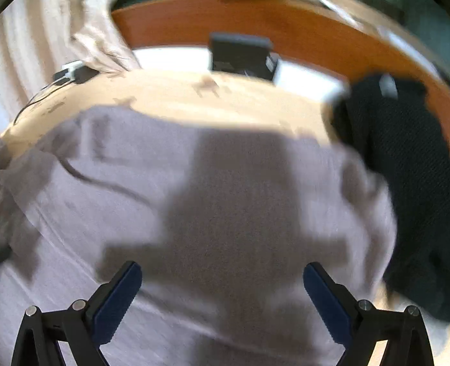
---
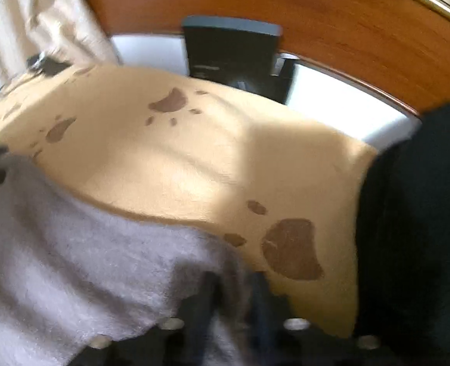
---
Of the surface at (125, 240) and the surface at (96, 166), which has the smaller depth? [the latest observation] The surface at (125, 240).
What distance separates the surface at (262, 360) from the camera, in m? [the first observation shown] 0.088 m.
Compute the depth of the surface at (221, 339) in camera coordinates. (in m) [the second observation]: 0.090 m.
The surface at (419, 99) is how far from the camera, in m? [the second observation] 0.145 m.
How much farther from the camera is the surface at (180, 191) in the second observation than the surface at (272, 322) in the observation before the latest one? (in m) 0.055 m.
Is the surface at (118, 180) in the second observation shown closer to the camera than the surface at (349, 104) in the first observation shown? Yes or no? Yes.
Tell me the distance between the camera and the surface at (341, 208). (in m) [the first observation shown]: 0.163 m.
